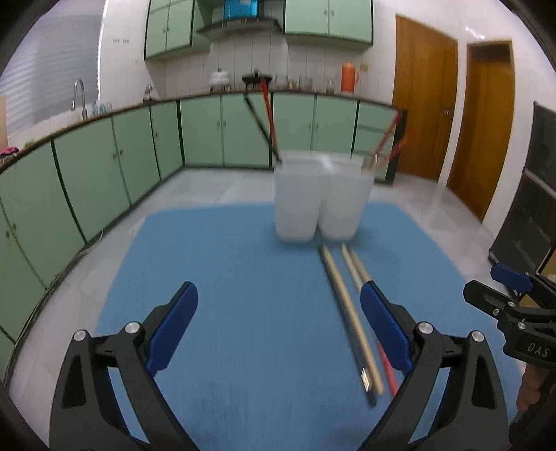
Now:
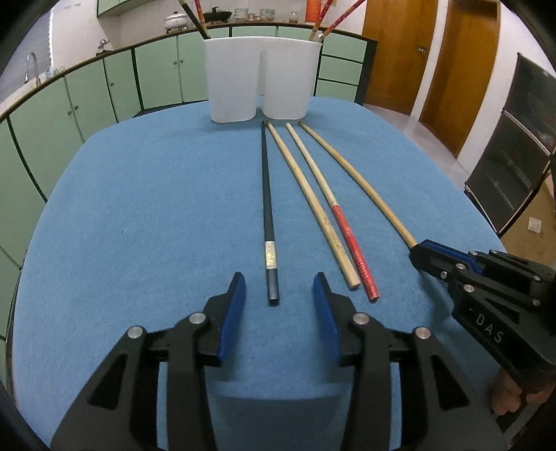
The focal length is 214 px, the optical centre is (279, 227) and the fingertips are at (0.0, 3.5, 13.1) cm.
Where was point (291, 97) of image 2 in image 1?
[346, 220]
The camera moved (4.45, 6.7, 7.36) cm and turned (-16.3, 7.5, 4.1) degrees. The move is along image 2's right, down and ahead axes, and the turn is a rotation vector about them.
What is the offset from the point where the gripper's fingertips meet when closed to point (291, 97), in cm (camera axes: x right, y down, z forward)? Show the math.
Match in image 1: (346, 220)
Lens distortion: too large to triangulate
Depth by eye ≈ 25.0 cm
Right of the camera ≈ 1.7 cm
Down from the camera ≈ -17.6 cm
From the fingertips = (right, down, depth) - fingertips = (1.7, -17.6, 25.0) - (0.0, 3.5, 13.1) = (1.7, -21.1, 11.9) cm
Between the fingers? no
